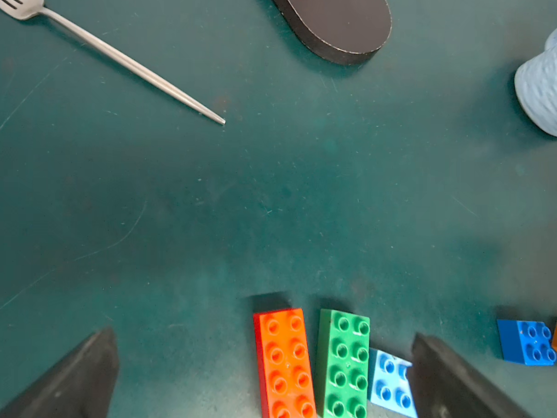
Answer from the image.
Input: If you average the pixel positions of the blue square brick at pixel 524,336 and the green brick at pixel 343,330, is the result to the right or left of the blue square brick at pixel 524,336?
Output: left
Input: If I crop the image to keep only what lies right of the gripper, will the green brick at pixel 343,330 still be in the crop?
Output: yes
